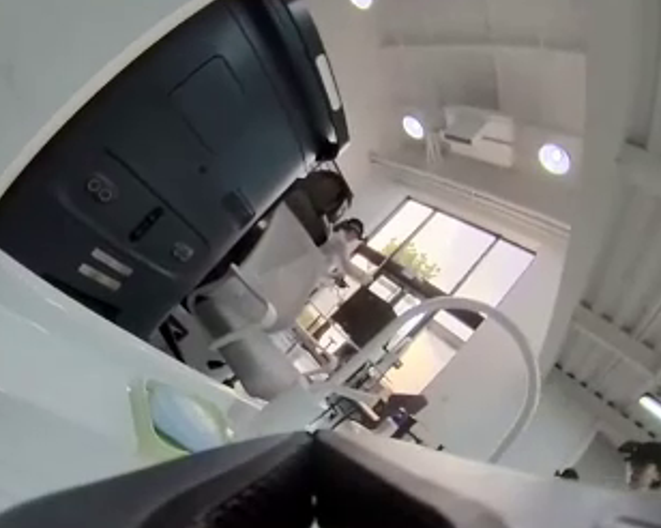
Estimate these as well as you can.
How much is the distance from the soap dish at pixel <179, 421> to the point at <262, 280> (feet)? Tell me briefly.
It comes to 3.1 ft.
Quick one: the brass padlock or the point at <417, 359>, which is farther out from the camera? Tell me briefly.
This photo doesn't show any brass padlock.
